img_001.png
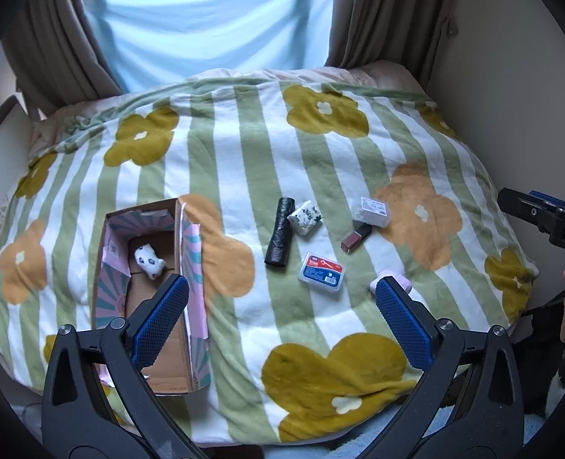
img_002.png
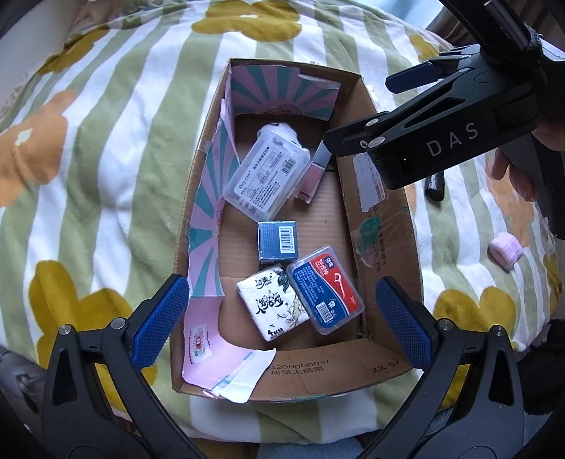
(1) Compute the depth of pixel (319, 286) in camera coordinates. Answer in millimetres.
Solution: 206 mm
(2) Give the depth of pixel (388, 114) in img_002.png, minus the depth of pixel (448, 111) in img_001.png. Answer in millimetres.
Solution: -620 mm
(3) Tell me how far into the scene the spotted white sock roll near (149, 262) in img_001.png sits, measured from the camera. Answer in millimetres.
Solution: 366 mm
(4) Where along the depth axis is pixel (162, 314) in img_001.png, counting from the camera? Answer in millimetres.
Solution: 82 mm
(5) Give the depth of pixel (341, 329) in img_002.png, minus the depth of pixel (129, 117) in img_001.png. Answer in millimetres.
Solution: -348 mm
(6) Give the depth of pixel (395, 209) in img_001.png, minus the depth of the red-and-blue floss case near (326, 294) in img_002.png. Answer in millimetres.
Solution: 288 mm
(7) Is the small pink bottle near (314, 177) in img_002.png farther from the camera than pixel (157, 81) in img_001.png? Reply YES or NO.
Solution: NO
